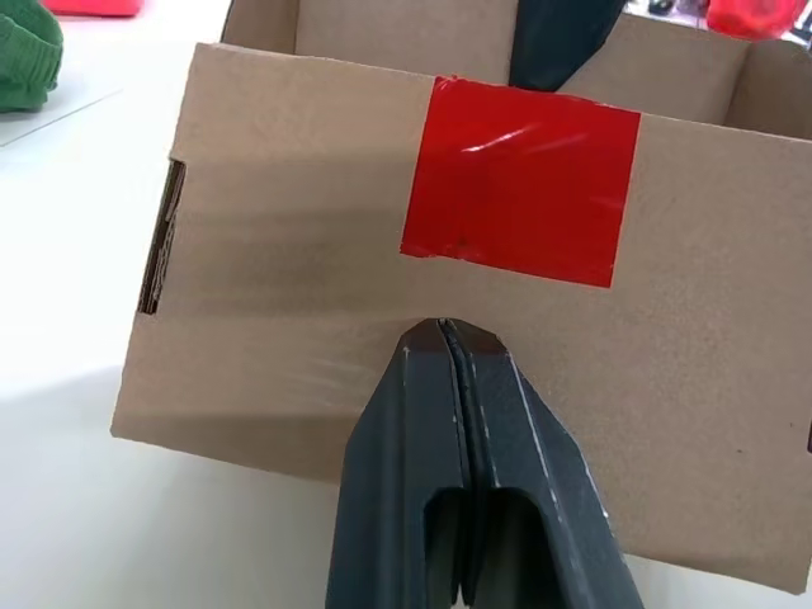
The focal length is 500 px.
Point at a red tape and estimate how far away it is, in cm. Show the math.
Pixel: (520, 198)
Edge pixels: (417, 163), (626, 198)
Span in pixels = √((626 − 417)² + (198 − 163)²) = 212 px
True span ≈ 4.2 cm
Depth = focal length × true span ÷ span in pixels = 500 × 4.2 ÷ 212 = 9.9 cm
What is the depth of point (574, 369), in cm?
9.8
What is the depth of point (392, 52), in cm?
18.0
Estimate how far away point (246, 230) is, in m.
0.102
